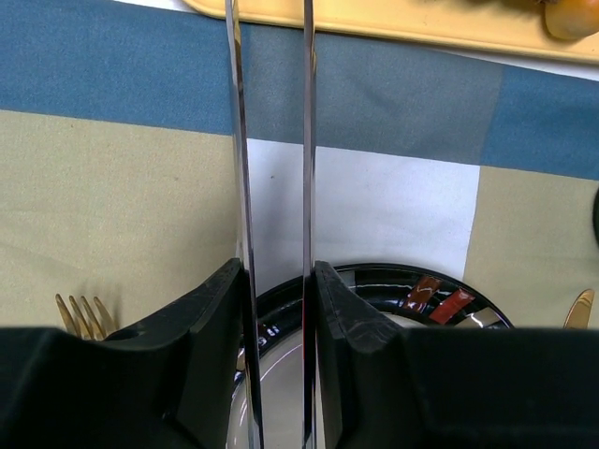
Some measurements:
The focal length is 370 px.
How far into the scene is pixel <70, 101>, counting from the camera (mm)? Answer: 184 mm
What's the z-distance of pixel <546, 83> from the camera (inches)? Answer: 8.3 in
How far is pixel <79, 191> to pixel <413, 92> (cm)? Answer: 18.8 cm
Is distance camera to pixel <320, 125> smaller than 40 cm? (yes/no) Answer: Yes
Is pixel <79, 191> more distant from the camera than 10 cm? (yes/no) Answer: Yes
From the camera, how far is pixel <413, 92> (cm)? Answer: 20.3 cm
